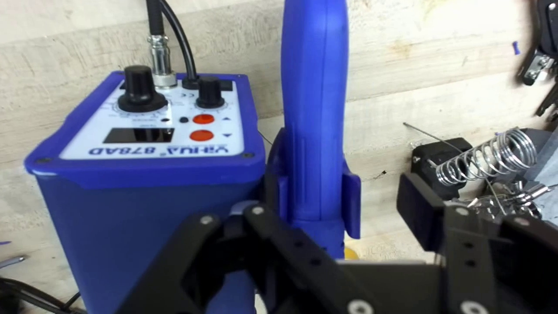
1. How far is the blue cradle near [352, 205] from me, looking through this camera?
Its depth is about 18.7 centimeters.
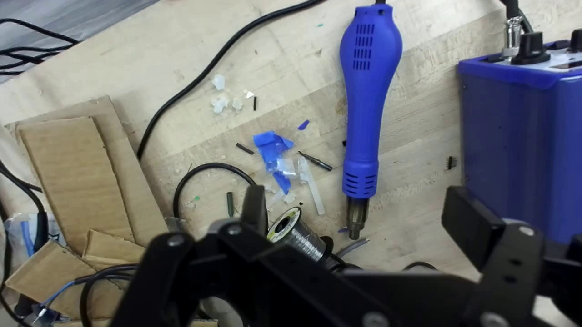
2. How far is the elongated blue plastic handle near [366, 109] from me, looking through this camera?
Its depth is about 31.1 centimeters.
